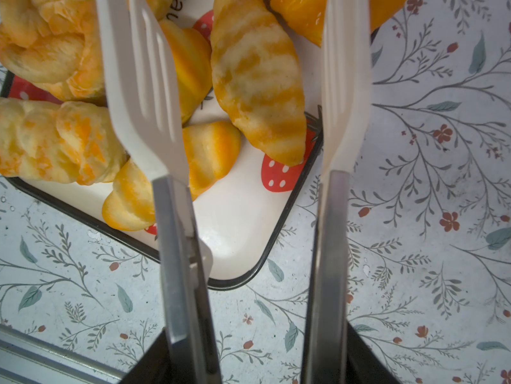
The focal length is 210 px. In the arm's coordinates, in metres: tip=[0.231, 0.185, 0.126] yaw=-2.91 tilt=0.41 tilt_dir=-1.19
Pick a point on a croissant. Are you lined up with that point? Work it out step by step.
Croissant: at (254, 59)
Where the gripper would land: (264, 240)
Offset right in the image ≈ -0.005 m
Offset up in the image ≈ 0.128 m
Image right, in the arm's axes = (cos(yaw), sin(yaw)) = (cos(-2.91), sin(-2.91)) = (-0.973, -0.230)
Image up, in the arm's axes = (-sin(yaw), cos(yaw)) = (0.230, -0.973)
Move = offset right * image right + offset up * image up = -0.005 * (-0.973, -0.230) + 0.128 * (0.230, -0.973) = (0.034, -0.123) m
Target = tip + move = (0.231, 0.185) + (0.034, -0.123) = (0.265, 0.062) m
Distance to move = sqrt(0.034^2 + (-0.123)^2) = 0.128 m
Lined up (within 0.02 m)? 0.128 >= 0.02, so no
